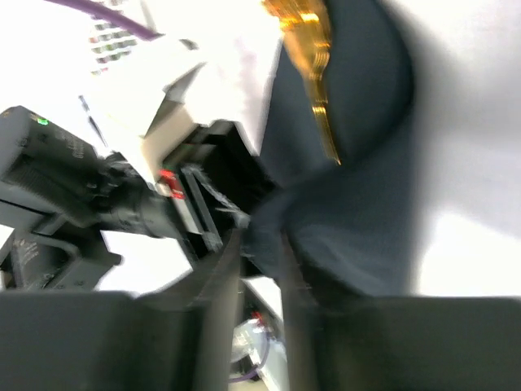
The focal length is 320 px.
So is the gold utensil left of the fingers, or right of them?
right
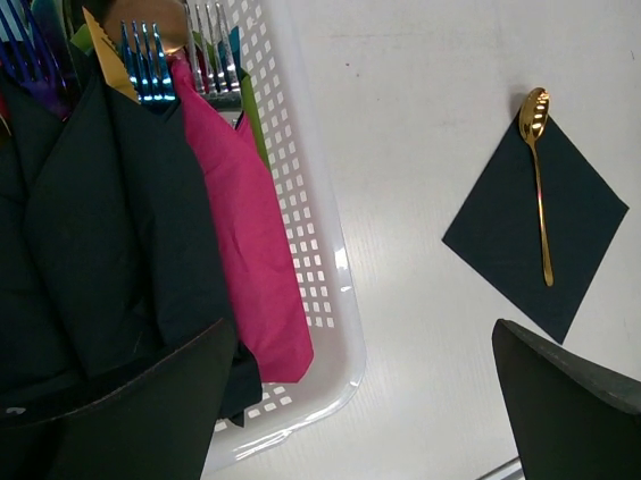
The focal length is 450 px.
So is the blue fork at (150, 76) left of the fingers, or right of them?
left
